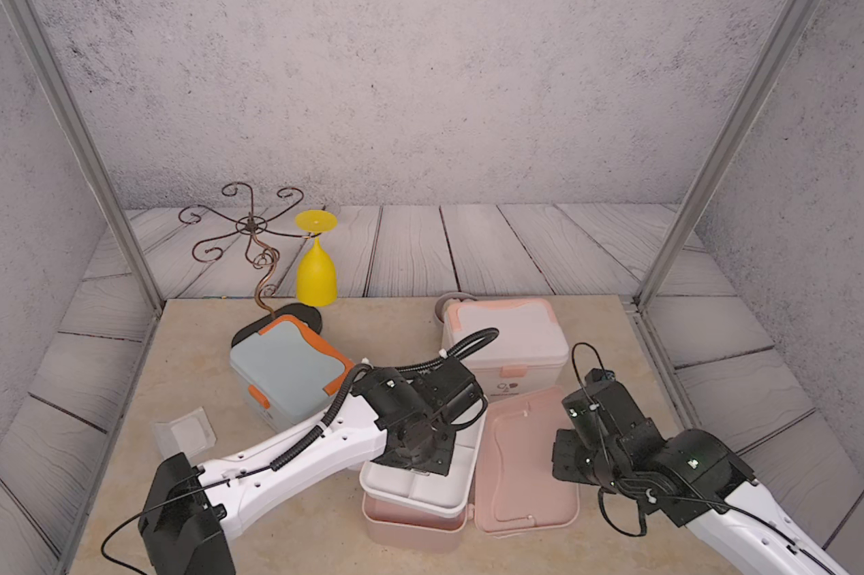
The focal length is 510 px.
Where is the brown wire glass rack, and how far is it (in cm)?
(253, 226), 92.4 cm
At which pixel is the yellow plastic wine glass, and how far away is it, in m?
(317, 282), 0.983 m
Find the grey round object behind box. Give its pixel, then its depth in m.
(441, 299), 1.146 m
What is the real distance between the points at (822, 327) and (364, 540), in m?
0.783
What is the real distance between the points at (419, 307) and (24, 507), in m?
0.852
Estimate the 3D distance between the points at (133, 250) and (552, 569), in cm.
103.9
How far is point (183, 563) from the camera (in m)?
0.433
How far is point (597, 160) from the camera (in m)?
1.001
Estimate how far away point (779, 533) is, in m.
0.440
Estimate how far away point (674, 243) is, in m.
1.114
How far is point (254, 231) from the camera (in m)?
0.924
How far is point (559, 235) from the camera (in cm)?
114.4
